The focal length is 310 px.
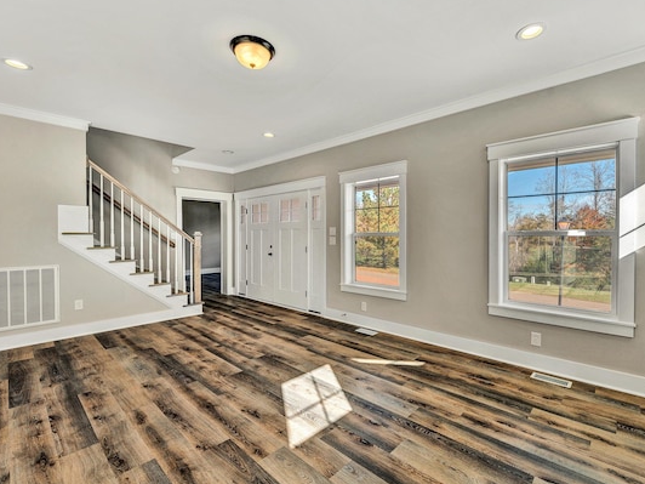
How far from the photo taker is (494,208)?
3.00m

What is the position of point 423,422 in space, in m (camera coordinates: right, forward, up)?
(0.69, 2.07, -1.21)

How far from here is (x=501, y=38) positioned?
2.18 metres

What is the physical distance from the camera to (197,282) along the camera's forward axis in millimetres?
5184

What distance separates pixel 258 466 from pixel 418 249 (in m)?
2.66

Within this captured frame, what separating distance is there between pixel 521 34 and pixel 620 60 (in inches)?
38.0

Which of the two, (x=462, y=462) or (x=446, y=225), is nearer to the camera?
(x=462, y=462)

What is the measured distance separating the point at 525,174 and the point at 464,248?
3.00 feet

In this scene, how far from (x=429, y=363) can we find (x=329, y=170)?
2969mm

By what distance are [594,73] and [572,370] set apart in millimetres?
2518

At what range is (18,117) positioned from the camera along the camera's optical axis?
3.76m

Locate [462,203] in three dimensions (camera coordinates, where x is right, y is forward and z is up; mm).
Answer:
(1502, 3250, 417)

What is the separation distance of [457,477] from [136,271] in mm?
4622

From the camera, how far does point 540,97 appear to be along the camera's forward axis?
2.74m

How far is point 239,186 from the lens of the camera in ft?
21.2

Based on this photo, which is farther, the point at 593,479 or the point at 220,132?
the point at 220,132

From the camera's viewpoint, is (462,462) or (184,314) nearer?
(462,462)

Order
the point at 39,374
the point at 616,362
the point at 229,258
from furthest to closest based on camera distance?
the point at 229,258
the point at 39,374
the point at 616,362

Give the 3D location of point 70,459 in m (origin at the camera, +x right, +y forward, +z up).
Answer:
(-1.40, 1.86, -1.21)

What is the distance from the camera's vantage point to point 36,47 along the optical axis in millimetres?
2547

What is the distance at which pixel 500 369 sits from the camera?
2820 millimetres

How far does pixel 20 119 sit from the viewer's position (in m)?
3.77

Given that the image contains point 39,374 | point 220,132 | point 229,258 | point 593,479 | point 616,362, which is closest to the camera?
point 593,479
